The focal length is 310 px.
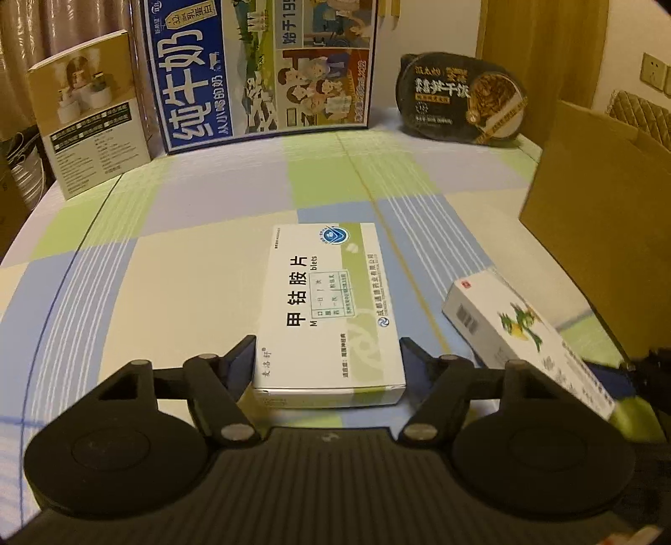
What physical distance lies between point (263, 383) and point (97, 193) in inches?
13.30

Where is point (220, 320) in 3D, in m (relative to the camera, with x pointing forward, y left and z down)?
(0.187, 0.069, 0.033)

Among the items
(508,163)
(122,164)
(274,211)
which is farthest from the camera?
(508,163)

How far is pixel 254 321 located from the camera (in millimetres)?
187

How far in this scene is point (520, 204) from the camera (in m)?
0.291

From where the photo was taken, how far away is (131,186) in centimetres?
30.3

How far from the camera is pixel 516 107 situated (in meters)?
0.363

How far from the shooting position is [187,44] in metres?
0.261

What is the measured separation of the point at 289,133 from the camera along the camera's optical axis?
385 millimetres

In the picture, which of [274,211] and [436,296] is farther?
[274,211]

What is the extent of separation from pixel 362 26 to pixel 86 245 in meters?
0.391

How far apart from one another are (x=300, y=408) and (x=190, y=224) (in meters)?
0.186

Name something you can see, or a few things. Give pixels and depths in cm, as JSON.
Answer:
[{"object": "counter", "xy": [188, 272], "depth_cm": 21.4}, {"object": "tablet box", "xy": [330, 310], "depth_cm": 15.3}]

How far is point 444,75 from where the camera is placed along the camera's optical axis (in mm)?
344

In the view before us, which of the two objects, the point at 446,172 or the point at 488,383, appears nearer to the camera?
the point at 488,383

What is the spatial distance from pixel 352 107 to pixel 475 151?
18.1 cm

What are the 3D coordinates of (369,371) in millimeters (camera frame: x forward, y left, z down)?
(131, -17, 46)

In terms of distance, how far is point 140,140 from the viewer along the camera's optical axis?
1.043 ft
